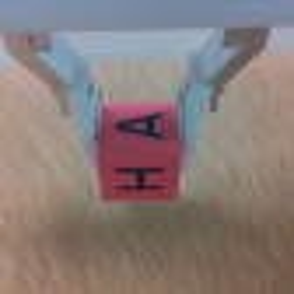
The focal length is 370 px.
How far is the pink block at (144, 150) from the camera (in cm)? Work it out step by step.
True span ~ 3.5 cm
Endpoints: (99, 150), (180, 150)
Span in the image = 180 - 99 = 81 px
Distance = focal length * true span / span in the image = 370 * 3.5 / 81 = 16.0 cm
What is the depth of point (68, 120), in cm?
25.5
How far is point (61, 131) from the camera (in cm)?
24.7
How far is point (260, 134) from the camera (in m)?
0.247
